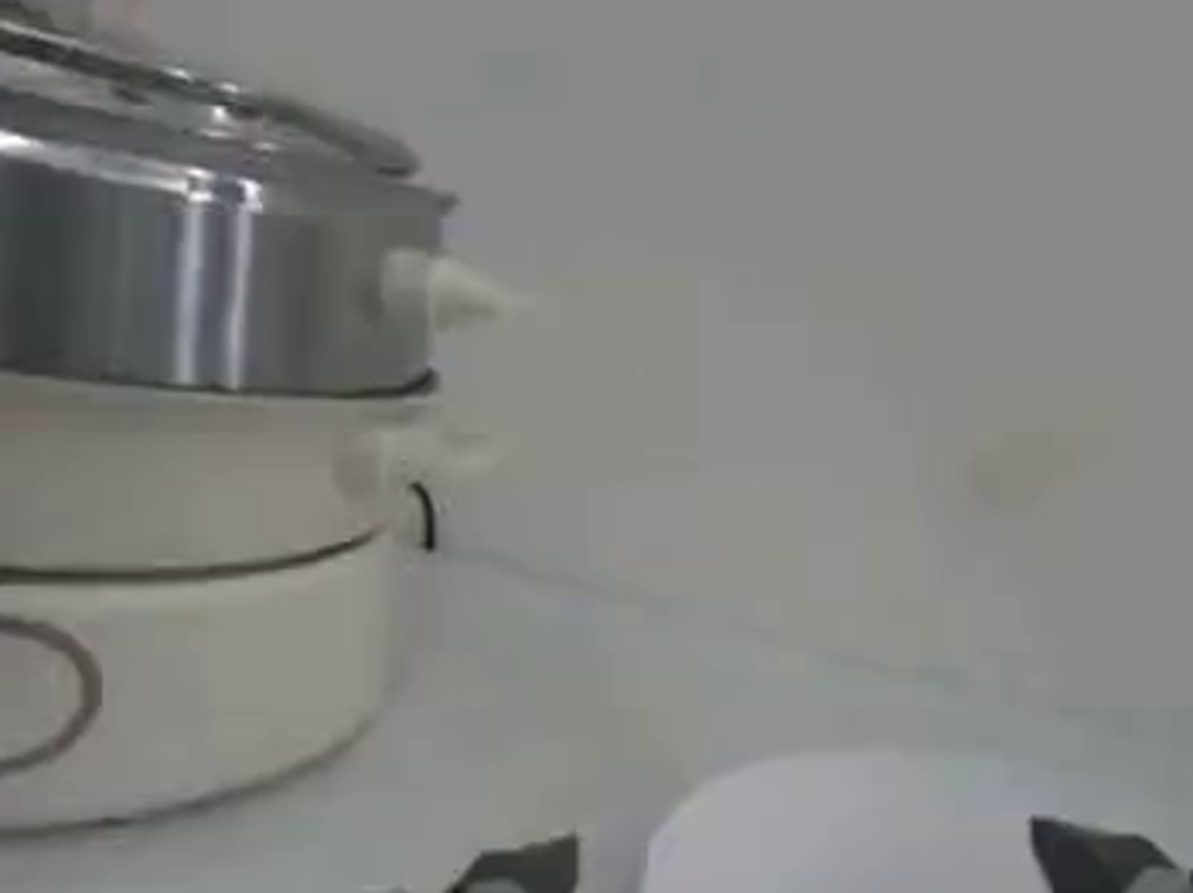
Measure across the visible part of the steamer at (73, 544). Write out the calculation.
True span ≈ 23.9 cm
Edge pixels: (73, 39), (73, 823)
Apparent span = 823 − 39 = 784 px
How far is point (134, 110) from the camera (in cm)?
31.8
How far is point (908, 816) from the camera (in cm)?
48.7
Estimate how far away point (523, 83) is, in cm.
69.1
